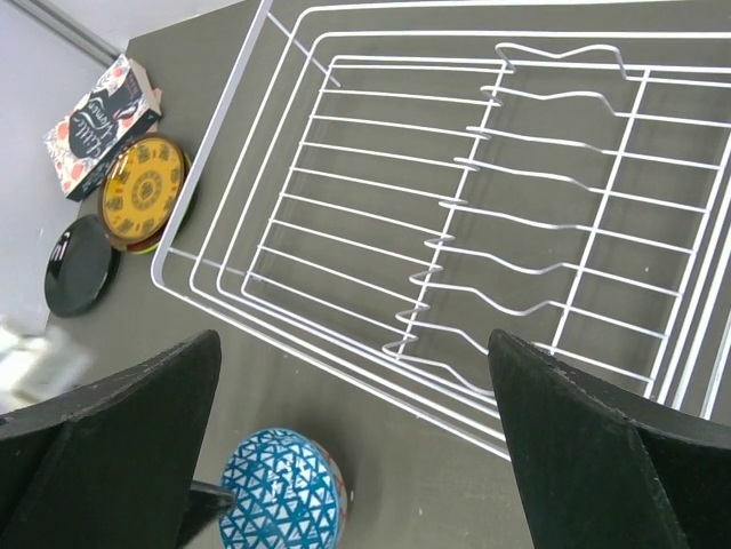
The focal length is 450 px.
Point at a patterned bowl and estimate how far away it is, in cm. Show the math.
Position in the image: (288, 485)
Opposite edges: (230, 488), (344, 488)
Size in pixels = 344 - 230 = 114 px
True size ≈ 8.8 cm
Distance from the camera = focal length * true size / size in pixels = 450 * 8.8 / 114 = 34.7 cm
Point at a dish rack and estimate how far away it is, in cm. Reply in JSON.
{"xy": [446, 183], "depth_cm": 41.1}
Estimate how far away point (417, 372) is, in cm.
37.9
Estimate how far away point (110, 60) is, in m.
0.78
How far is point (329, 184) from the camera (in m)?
0.47
